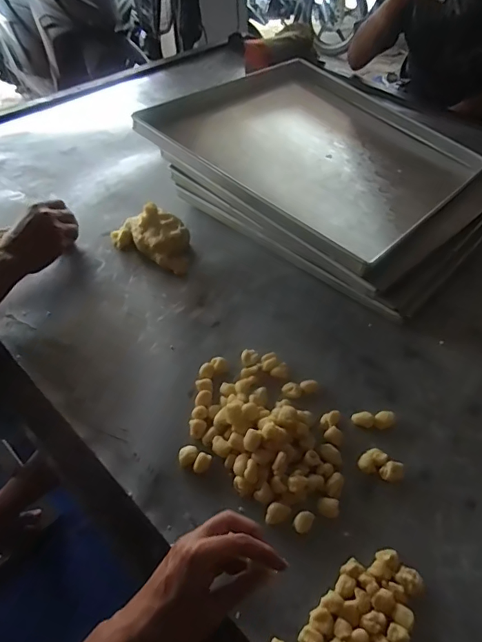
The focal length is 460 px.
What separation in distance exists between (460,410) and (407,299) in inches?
7.24

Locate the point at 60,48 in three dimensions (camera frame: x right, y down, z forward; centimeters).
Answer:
(-81.0, -123.0, 216.9)

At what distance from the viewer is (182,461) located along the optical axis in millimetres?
536

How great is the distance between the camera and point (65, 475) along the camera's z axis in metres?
1.149

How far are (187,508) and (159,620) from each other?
157 millimetres

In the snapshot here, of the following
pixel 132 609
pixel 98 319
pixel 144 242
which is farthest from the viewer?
pixel 144 242

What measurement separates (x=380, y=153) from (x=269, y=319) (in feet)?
1.516

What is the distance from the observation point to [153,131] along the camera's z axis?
80.7 centimetres

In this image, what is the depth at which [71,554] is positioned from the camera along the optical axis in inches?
45.15

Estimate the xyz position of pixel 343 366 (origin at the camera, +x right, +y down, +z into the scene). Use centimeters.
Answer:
(14.4, 6.4, 64.0)

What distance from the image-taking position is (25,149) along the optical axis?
1.023 meters

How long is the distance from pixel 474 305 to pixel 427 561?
388 millimetres

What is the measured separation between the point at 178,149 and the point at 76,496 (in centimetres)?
87.2

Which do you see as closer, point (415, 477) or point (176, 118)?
point (415, 477)

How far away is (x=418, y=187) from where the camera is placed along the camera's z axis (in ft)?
2.750

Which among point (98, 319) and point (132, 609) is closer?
point (132, 609)

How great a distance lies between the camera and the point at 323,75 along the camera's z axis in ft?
3.640

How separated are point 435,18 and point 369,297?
0.969m

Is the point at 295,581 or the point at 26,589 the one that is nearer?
the point at 295,581

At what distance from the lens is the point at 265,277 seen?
0.754 m

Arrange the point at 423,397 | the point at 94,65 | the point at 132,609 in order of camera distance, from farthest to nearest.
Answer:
1. the point at 94,65
2. the point at 423,397
3. the point at 132,609

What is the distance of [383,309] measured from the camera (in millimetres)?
666

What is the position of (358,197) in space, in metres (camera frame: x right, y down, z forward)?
(0.204, -0.214, 0.792)
